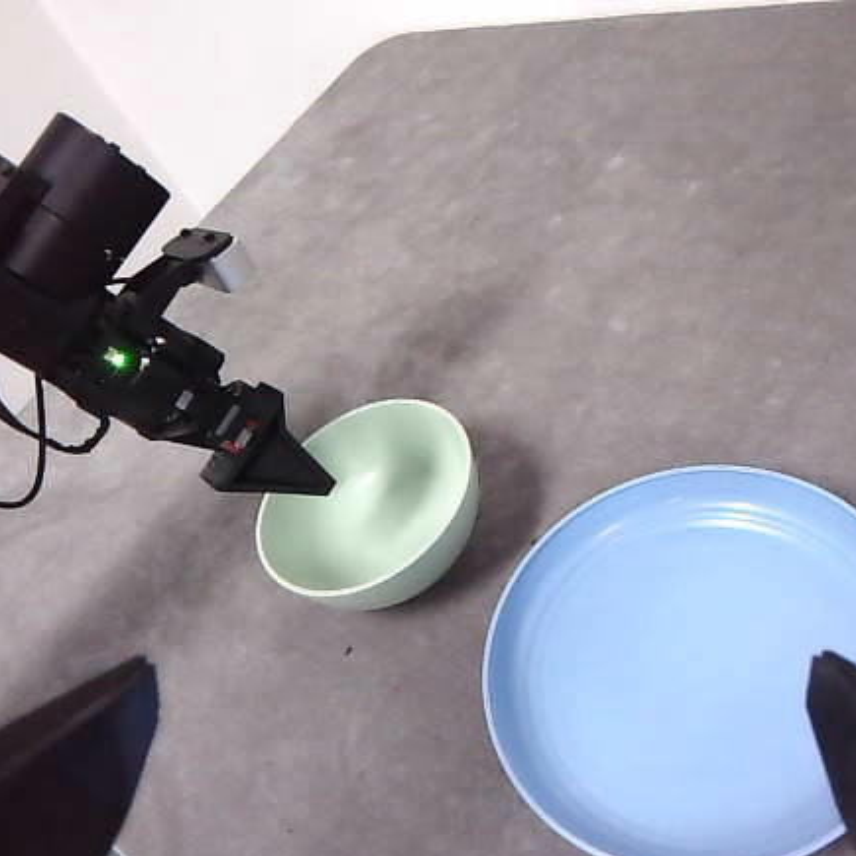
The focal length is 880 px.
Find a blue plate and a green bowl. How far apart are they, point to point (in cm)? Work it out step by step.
Blue plate: pixel (656, 634), depth ≈ 42.9 cm
Green bowl: pixel (368, 546), depth ≈ 53.0 cm
Difference across the image ≈ 15.6 cm
Depth difference = 53.0 − 42.9 = 10.1 cm
Distance = √(difference across the image² + depth difference²) = √(15.6² + 10.1²) = 18.6 cm
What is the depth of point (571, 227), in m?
0.656
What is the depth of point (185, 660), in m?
0.542
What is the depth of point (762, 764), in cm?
37.7
